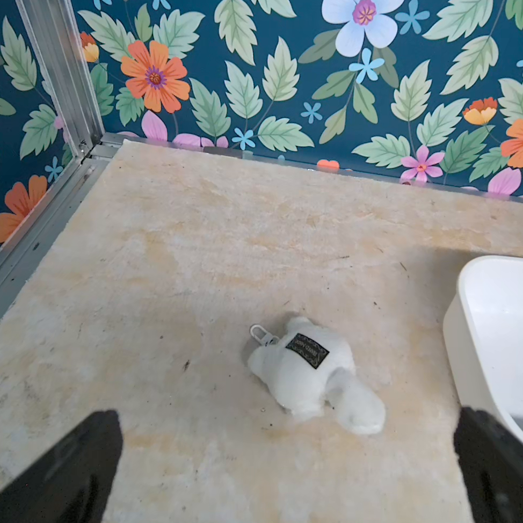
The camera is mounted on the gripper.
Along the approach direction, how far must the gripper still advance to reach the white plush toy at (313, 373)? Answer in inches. It's 4.8 in.
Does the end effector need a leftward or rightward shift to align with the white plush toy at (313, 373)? I'm going with right.
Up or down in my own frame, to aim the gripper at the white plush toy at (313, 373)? It's down in the gripper's frame.
